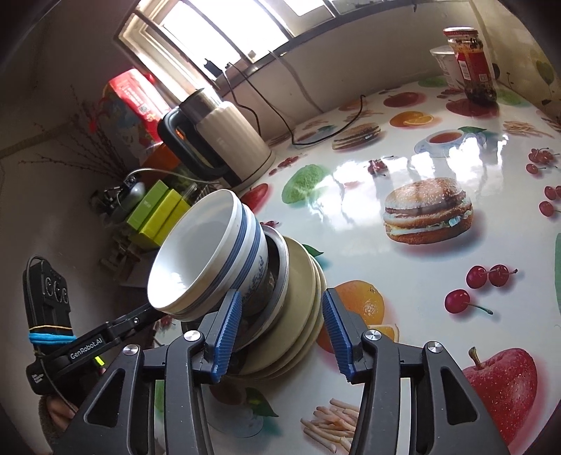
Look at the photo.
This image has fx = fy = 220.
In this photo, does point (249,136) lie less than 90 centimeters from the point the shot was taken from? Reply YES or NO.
YES
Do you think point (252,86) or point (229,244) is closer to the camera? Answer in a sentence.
That would be point (229,244).
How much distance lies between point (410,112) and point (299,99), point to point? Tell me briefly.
Somewhere around 32.6 centimeters.
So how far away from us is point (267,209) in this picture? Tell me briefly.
Looks like 34.2 centimeters.
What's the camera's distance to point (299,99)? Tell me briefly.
Around 50.2 centimeters.
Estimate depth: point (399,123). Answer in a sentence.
Its depth is about 27.5 centimeters.
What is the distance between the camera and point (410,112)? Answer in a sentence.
It's roughly 27.8 centimeters from the lens.
